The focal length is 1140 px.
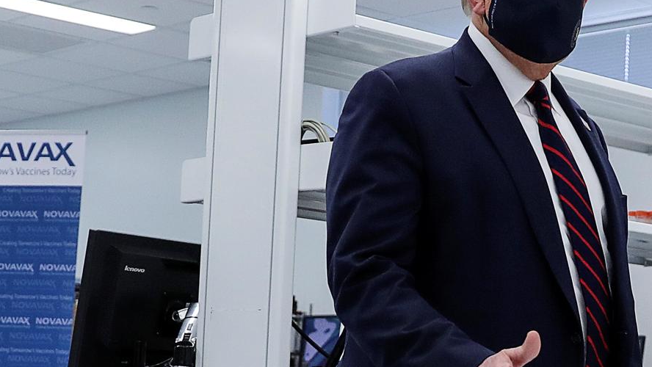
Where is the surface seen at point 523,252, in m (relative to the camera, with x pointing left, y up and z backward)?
(-0.22, -0.08, -1.25)

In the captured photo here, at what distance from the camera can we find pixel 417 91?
1328 mm

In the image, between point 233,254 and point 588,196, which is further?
point 233,254

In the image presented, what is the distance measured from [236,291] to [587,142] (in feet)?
4.12

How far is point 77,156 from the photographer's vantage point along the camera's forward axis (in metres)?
4.84

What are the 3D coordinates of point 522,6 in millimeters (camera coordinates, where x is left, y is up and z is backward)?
(-248, 223, -1438)

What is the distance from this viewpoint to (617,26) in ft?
22.0

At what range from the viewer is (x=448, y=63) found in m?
1.40

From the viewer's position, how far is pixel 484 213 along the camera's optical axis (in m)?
1.26

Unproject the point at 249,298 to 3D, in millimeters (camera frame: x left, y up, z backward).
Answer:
(170, -255, -2520)

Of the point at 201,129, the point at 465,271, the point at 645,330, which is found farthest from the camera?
the point at 201,129

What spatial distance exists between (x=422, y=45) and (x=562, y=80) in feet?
1.42

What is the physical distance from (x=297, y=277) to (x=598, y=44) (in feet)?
8.70

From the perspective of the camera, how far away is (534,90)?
1412 millimetres

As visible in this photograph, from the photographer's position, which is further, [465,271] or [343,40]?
[343,40]

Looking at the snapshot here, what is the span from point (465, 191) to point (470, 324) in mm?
147

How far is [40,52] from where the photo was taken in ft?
26.0

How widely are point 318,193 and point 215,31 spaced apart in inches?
18.3

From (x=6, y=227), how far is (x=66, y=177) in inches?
13.4

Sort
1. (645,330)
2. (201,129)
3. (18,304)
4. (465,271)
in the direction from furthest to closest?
(201,129)
(645,330)
(18,304)
(465,271)

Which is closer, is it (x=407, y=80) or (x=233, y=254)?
(x=407, y=80)

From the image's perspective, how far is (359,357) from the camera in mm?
1292

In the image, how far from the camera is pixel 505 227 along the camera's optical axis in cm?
125
